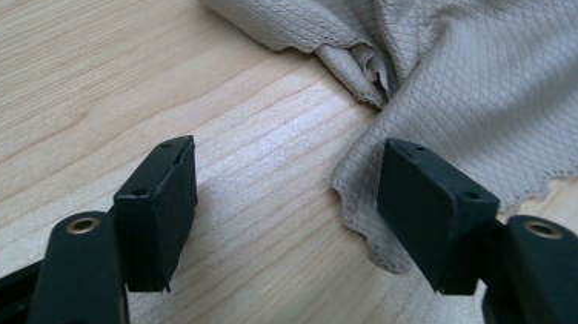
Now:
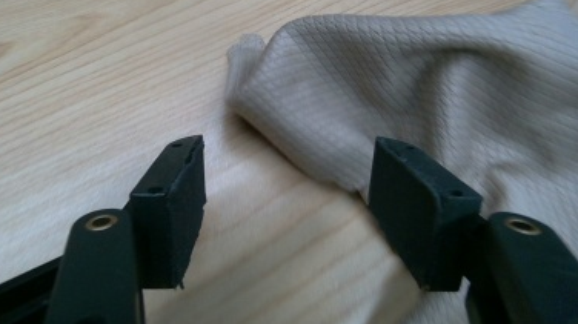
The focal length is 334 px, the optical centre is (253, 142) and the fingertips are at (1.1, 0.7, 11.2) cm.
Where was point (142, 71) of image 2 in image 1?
out of view
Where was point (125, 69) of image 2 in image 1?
out of view
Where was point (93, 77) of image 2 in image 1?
[84, 1]
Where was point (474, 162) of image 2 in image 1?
[420, 9]
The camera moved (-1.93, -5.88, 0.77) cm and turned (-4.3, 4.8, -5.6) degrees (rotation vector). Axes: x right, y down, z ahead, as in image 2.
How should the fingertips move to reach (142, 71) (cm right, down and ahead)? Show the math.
Match in image 1: out of view, so can't triangulate
Depth ≈ 13.8 cm
Right of the camera = (x - centre x) · depth / focal length = (142 - 253) · 13.8 / 334 = -4.6 cm
Down from the camera = (y - centre y) · depth / focal length = (71 - 142) · 13.8 / 334 = -2.9 cm
Offset = (right, down, depth) - fingertips = (-4.6, -2.9, 13.8) - (1.1, 0.7, 11.2) = (-5.7, -3.6, 2.6) cm
Is that point where the fingertips would close? no
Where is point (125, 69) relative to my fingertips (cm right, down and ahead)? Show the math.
Match in image 1: out of view, so can't triangulate
Depth ≈ 13.8 cm
Right of the camera = (x - centre x) · depth / focal length = (125 - 253) · 13.8 / 334 = -5.3 cm
Down from the camera = (y - centre y) · depth / focal length = (69 - 142) · 13.8 / 334 = -3.0 cm
Offset = (right, down, depth) - fingertips = (-5.3, -3.0, 13.8) - (1.1, 0.7, 11.2) = (-6.4, -3.7, 2.6) cm
Is that point where the fingertips would close? no
